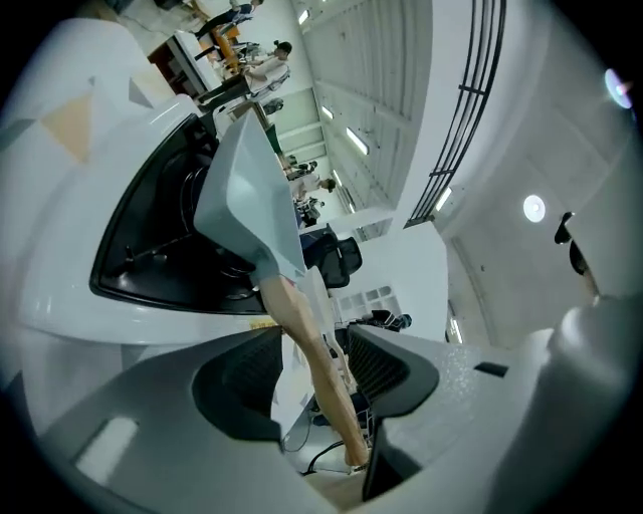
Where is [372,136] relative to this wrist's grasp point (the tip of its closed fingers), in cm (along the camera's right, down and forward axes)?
(113.2, -265.9, 263.6)

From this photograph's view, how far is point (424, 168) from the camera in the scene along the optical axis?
1.816 meters

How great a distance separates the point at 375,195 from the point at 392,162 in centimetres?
110.1

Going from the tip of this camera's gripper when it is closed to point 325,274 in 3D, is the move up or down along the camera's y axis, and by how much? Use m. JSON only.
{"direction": "down", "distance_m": 0.120}

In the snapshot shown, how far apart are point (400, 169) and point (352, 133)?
1850mm

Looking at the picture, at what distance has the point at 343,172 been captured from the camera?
4903 millimetres

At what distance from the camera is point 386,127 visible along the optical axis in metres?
2.154

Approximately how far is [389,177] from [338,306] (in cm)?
297.3

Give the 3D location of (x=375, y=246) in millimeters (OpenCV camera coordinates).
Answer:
(1302, -186, 3478)

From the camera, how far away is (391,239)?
3483 millimetres

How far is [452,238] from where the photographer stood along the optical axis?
4.912 meters

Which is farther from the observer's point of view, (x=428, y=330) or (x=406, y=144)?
(x=428, y=330)

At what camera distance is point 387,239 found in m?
3.499

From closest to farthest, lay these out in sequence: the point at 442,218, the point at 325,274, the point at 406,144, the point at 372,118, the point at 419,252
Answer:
1. the point at 325,274
2. the point at 406,144
3. the point at 372,118
4. the point at 419,252
5. the point at 442,218

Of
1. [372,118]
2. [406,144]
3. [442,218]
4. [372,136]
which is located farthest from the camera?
[442,218]

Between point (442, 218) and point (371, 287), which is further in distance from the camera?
point (442, 218)

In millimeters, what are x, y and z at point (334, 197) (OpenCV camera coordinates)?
(484, -2017, 5154)

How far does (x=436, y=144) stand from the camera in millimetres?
1434

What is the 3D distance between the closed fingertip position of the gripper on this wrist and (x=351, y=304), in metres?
3.133

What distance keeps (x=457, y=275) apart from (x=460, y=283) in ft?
1.096

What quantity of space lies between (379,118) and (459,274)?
19.161 feet

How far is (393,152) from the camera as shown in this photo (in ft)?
7.725

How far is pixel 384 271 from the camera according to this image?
3.206 meters

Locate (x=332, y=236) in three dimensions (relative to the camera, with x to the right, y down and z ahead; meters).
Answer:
(0.102, -0.156, 1.313)

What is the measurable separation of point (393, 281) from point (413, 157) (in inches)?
95.29

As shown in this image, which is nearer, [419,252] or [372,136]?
[372,136]
